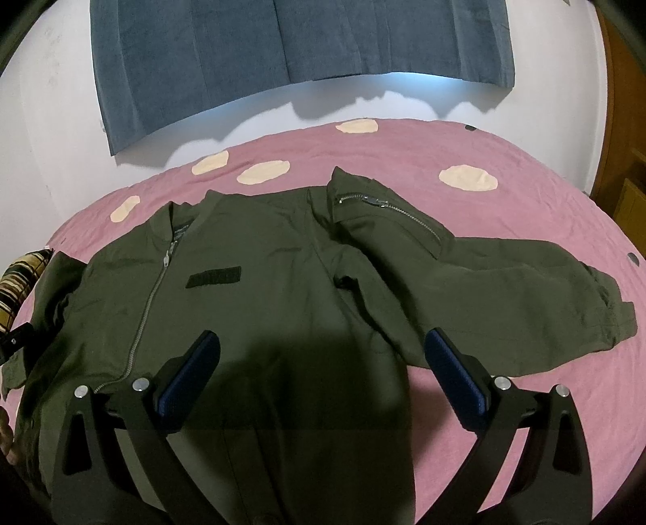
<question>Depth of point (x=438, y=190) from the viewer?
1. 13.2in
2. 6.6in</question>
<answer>1</answer>
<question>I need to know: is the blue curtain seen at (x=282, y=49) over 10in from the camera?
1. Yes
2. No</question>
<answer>1</answer>
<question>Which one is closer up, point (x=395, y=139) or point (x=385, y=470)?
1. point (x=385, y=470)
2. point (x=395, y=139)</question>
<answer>1</answer>
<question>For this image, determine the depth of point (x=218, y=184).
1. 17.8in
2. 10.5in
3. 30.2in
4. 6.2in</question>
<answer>1</answer>
